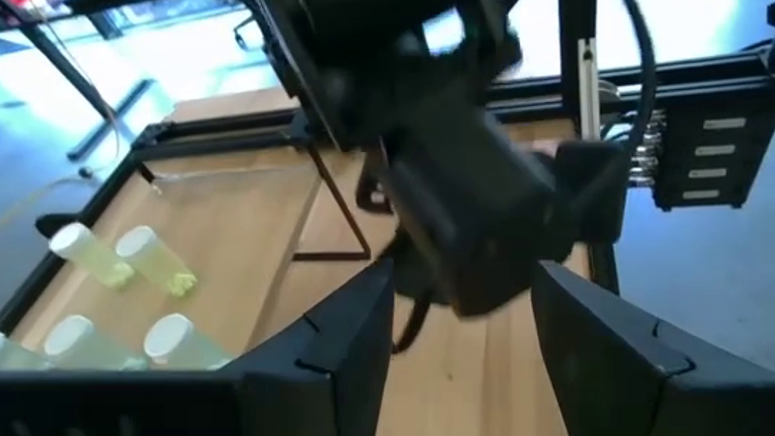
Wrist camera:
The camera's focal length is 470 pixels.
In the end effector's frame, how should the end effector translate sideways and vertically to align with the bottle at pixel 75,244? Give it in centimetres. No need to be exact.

Go 27 centimetres left and 9 centimetres down.

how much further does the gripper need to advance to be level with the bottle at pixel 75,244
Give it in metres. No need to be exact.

The bottle at pixel 75,244 is 0.22 metres ahead.

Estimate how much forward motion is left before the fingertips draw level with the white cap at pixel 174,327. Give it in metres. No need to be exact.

It's 0.13 metres.

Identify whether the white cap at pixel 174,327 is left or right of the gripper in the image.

I'm going with left.

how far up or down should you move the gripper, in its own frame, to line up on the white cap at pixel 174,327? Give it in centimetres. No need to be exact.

You'd move 10 centimetres down.

